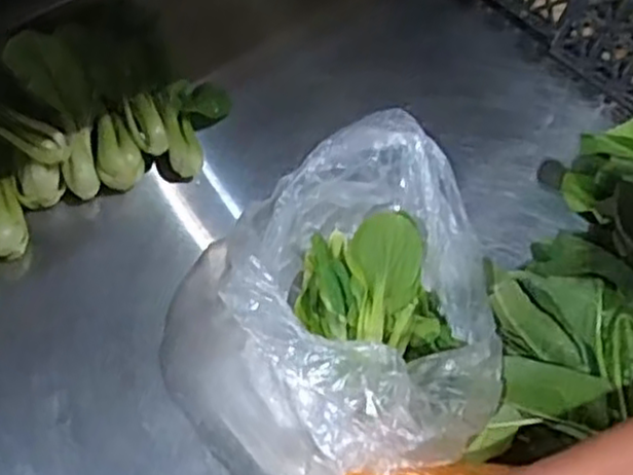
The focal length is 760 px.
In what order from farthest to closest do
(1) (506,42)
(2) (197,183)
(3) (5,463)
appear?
(1) (506,42) > (2) (197,183) > (3) (5,463)

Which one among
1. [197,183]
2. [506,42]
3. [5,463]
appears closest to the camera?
[5,463]

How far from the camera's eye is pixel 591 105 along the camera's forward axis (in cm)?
83.2

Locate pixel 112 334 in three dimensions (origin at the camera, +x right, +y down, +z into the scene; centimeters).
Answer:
(-16.2, 7.7, 59.6)

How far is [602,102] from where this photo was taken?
32.80 inches

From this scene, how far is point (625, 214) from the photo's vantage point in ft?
2.156

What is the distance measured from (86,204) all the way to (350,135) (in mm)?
242

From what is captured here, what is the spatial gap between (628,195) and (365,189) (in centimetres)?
22.0

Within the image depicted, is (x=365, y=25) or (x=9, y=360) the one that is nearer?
(x=9, y=360)

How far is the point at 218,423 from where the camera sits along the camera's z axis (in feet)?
1.914

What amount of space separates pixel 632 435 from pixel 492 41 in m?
0.596

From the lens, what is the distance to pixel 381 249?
0.644 m

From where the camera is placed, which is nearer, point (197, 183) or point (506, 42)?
point (197, 183)

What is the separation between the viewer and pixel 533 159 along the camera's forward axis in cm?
78.2

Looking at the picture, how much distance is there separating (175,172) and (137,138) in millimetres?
45

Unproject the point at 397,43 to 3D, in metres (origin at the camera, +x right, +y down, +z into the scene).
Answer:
(0.093, -0.225, 0.894)

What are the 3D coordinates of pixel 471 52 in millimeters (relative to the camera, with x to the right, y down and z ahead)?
(172, -207, 872)

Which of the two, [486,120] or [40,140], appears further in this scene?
[486,120]

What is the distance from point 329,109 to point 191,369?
378 mm

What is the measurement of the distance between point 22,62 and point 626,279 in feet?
1.675

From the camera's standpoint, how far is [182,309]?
1.995ft

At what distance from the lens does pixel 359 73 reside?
2.682ft

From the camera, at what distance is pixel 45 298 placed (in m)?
0.621
